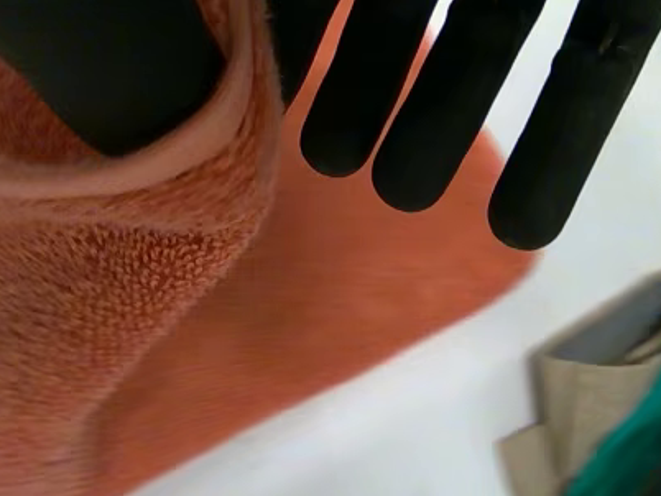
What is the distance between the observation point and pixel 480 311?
1.110 ft

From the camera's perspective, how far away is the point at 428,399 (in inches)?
12.03

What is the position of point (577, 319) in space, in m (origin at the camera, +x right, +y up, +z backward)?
(0.147, -0.043, -0.387)

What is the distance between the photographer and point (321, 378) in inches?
10.74

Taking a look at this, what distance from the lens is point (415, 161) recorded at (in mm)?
132

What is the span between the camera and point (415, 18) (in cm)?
13.0

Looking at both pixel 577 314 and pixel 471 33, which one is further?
pixel 577 314

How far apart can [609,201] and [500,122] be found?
4.43 inches

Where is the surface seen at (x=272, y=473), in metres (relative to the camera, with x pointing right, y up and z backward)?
(-0.022, -0.087, -0.251)

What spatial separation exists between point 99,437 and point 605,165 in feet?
1.215

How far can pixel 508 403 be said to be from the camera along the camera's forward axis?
1.106 ft

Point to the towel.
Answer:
[106, 316]

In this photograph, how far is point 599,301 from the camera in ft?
1.325

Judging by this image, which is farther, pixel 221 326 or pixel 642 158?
pixel 642 158

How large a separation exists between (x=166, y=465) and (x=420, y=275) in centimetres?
14.8

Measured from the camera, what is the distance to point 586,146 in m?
0.120

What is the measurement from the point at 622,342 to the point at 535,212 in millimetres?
307

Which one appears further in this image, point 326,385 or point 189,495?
point 326,385
